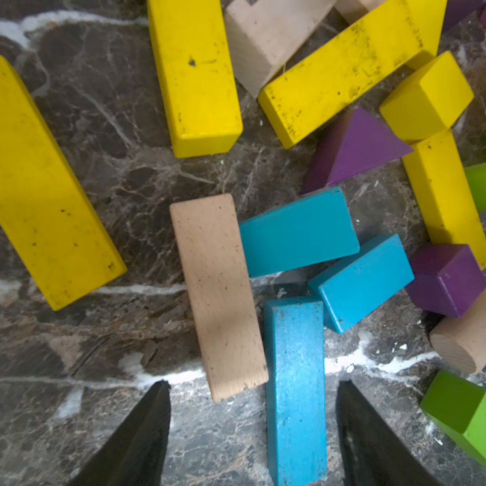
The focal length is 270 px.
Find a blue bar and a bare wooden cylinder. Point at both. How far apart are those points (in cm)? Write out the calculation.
Blue bar: pixel (297, 459), depth ≈ 14.0 cm
Bare wooden cylinder: pixel (467, 338), depth ≈ 16.2 cm
Gap in the image plane ≈ 11.7 cm
Depth gap = 16.2 - 14.0 = 2.2 cm
Distance = sqrt(gap in the image plane^2 + depth gap^2) = sqrt(11.7^2 + 2.2^2) = 11.9 cm
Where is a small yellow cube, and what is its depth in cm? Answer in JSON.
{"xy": [432, 96], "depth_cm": 14.7}
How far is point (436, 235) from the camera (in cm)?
17.8
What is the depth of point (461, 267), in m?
0.15
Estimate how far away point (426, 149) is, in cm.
16.5
